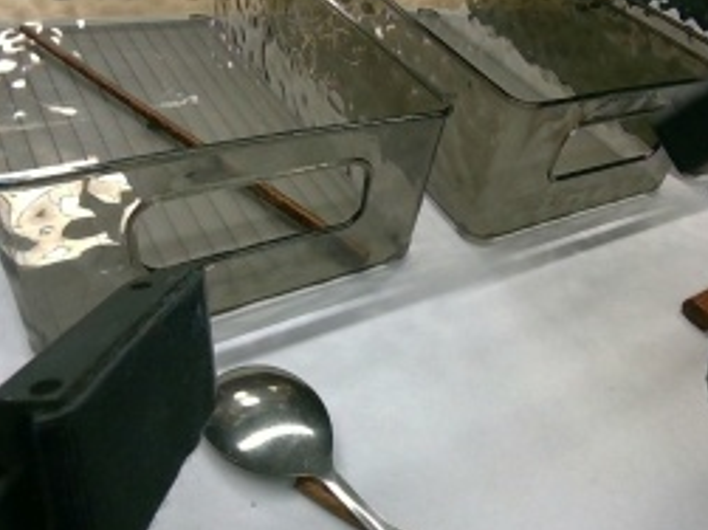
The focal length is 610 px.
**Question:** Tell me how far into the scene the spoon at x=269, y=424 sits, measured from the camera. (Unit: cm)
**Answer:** 20.3 centimetres

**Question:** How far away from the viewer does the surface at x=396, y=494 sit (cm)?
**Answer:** 19.4 centimetres

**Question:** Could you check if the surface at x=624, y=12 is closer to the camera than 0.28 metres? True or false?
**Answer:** False

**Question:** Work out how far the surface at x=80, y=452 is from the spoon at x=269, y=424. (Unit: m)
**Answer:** 0.146 metres

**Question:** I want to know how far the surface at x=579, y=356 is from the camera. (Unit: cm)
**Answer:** 24.6 centimetres

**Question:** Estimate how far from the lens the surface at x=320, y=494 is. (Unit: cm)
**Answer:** 18.9 centimetres

